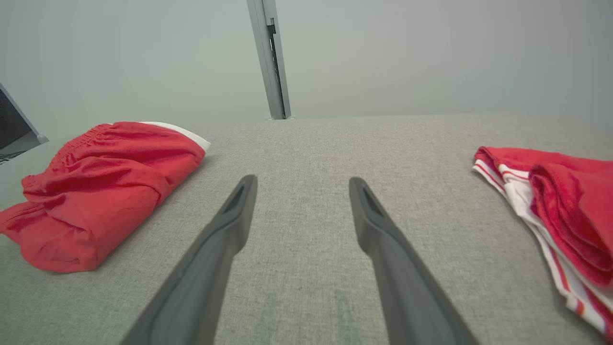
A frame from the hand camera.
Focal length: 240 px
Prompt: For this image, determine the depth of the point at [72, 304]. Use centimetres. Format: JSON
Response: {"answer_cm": 16.7}

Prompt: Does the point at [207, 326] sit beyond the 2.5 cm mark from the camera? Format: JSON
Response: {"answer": true}

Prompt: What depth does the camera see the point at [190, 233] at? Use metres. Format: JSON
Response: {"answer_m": 0.209}

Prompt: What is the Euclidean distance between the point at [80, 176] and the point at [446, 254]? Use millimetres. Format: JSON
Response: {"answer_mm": 322}

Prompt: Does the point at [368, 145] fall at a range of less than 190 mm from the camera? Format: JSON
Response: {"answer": false}

